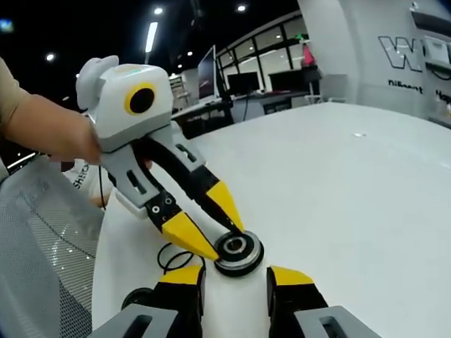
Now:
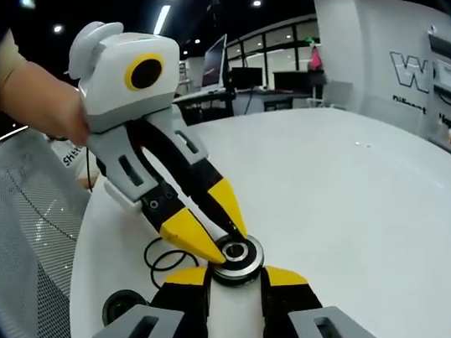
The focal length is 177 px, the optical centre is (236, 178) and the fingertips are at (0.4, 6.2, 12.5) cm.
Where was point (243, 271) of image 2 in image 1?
[242, 262]
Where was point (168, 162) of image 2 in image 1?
[172, 171]
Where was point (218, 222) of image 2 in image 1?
[219, 220]
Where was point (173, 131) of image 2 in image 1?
[174, 144]
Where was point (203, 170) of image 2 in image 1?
[201, 176]
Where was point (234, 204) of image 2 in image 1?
[230, 203]
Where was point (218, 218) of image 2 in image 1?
[218, 217]
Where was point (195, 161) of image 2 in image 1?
[194, 168]
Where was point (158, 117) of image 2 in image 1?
[160, 134]
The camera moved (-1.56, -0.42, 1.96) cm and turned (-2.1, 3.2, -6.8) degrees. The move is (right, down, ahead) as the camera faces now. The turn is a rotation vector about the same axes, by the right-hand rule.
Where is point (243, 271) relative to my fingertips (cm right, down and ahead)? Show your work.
Match in image 1: (242, 262)
Lens distortion: too large to triangulate
Estimated depth ≈ 10.9 cm
Right of the camera ≈ 0.5 cm
Down from the camera ≈ 6.3 cm
From the fingertips = (right, down, depth) - fingertips = (0.5, 6.3, 10.9) - (0.4, 6.2, 12.5) = (0.1, 0.1, -1.6) cm
Between the fingers? yes
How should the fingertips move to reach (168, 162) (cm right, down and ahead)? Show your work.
Match in image 1: (172, 171)
Lens distortion: small
Without the rotation = (172, 171) rotated by (2.1, -3.2, 6.8) degrees = (162, 156)
Shift in x = 162 - 168 = -6 px, too small to triangulate
Estimated depth ≈ 14.2 cm
Right of the camera ≈ -5.8 cm
Down from the camera ≈ -1.4 cm
From the fingertips = (right, down, depth) - fingertips = (-5.8, -1.4, 14.2) - (0.4, 6.2, 12.5) = (-6.2, -7.6, 1.7) cm
Between the fingers? no
